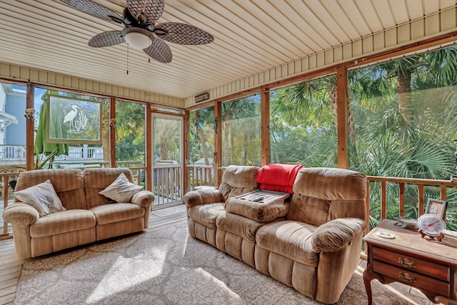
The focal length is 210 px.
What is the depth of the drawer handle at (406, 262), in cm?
153.2
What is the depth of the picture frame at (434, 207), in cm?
177.6
